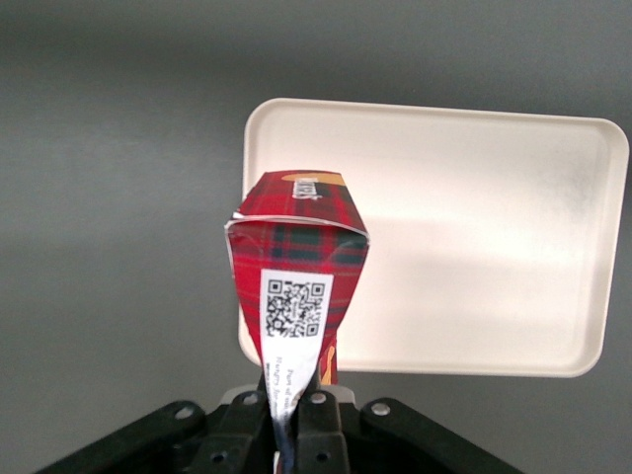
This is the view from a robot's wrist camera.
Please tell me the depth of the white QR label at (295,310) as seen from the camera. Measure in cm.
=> About 10.9 centimetres
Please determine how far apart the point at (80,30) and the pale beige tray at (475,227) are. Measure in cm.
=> About 42.4 centimetres
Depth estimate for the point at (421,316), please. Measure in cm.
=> About 39.5 centimetres
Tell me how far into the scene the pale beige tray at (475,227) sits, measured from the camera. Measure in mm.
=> About 386 millimetres
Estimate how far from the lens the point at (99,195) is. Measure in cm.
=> About 37.4 centimetres
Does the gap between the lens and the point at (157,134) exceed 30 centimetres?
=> Yes
